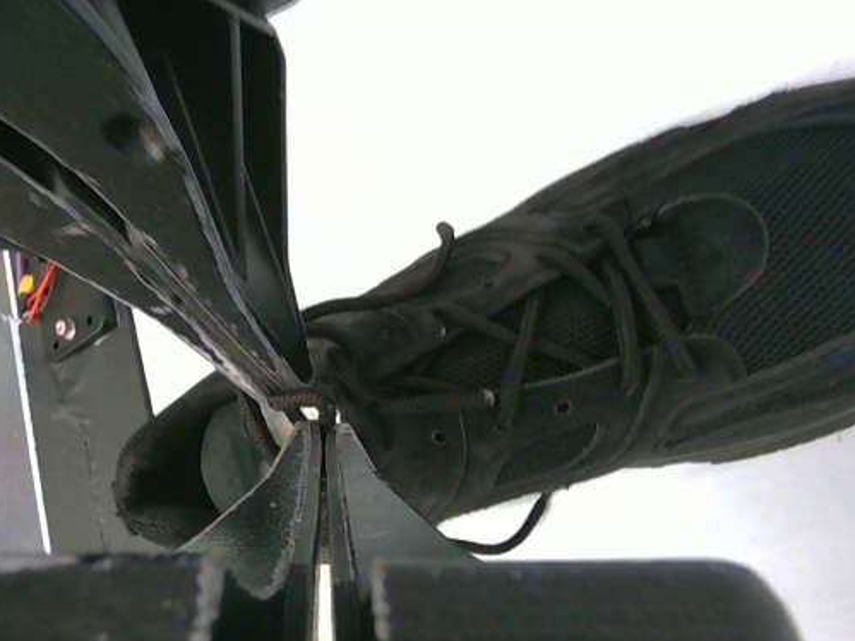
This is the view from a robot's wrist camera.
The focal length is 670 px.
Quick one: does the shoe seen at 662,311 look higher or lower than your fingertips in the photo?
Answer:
higher
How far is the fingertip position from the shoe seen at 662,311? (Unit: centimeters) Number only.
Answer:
8.6
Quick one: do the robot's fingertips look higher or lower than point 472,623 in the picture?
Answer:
higher
